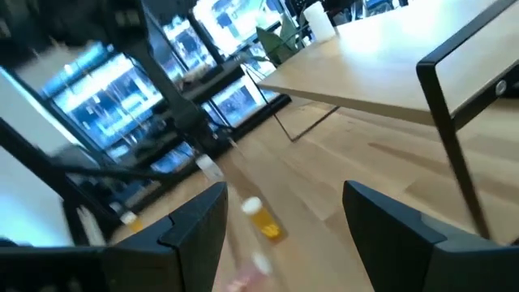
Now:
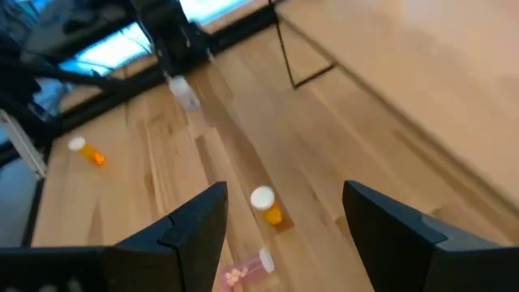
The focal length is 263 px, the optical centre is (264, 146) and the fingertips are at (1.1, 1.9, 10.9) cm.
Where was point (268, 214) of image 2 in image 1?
[266, 229]
